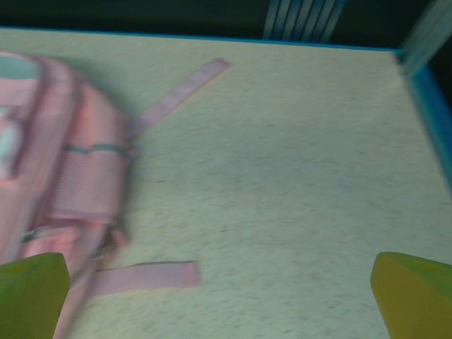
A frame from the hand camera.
The bag located at (50, 155) is the goal: which vertical direction on screen gets the thin pink strip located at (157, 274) there?
Options: down | up

up

Is the thin pink strip too wide for the jaws at an opening of 0.5 inches?
Options: Yes | No

Yes

In the frame, is the bag located at (50, 155) to the right or to the left of the thin pink strip?
Options: left | right

left

